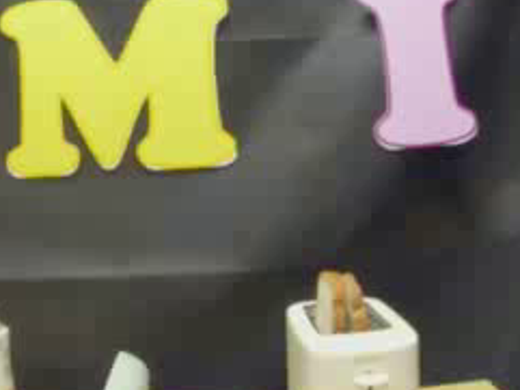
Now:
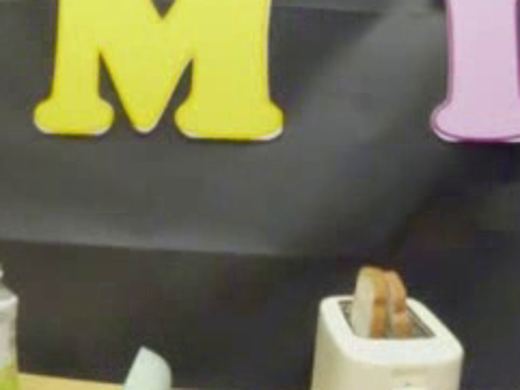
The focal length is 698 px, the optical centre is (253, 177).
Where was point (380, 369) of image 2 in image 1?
[343, 360]
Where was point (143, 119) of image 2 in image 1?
[107, 157]
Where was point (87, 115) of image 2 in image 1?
[55, 158]
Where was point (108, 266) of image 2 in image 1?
[90, 296]
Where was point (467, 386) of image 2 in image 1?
[432, 372]
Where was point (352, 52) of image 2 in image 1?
[295, 77]
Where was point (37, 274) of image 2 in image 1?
[25, 309]
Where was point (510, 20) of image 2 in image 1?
[439, 32]
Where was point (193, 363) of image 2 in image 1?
[176, 377]
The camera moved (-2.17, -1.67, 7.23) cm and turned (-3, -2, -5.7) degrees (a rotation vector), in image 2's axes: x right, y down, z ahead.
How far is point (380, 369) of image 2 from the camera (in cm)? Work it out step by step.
Same point in image 1: (343, 360)
Lens distortion: too large to triangulate
Depth by eye: about 61.4 cm
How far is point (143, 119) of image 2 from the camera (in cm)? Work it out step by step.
Same point in image 1: (107, 157)
Lens distortion: too large to triangulate
Depth by eye: about 96.0 cm
